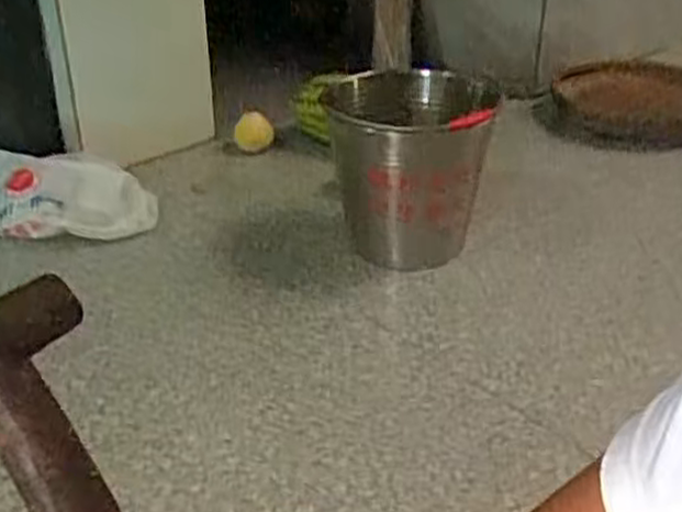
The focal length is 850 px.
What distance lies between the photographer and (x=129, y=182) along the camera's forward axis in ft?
4.873

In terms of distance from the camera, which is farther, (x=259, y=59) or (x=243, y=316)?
(x=259, y=59)

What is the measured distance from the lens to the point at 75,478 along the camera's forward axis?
0.395 meters

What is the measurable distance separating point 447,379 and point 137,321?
0.482 metres

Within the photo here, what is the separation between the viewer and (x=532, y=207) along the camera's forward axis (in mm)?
1648

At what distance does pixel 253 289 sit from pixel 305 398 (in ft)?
0.905

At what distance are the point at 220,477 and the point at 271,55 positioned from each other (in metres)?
0.810

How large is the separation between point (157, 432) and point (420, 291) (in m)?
0.510

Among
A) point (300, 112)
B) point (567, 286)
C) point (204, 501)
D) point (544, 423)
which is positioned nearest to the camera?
point (204, 501)

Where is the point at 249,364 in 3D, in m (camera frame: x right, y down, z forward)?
(-0.135, 0.161, 1.273)

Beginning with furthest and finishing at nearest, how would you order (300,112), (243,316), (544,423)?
(300,112)
(243,316)
(544,423)

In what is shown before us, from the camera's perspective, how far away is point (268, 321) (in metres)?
1.374

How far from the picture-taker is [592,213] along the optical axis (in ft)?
5.599

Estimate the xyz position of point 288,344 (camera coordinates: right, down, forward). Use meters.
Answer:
(-0.082, 0.137, 1.330)

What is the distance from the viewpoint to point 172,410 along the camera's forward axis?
118.5 centimetres

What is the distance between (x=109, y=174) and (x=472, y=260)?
64.8cm

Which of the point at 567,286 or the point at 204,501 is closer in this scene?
the point at 204,501

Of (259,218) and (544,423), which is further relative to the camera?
(259,218)

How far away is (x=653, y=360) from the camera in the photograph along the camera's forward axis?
137.2 centimetres

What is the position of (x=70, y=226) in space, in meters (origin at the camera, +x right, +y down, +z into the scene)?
(-0.449, -0.048, 1.434)

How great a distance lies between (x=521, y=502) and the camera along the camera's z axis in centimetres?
109.2

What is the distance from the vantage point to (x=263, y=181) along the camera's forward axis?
181.2cm

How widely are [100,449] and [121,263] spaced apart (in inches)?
15.51
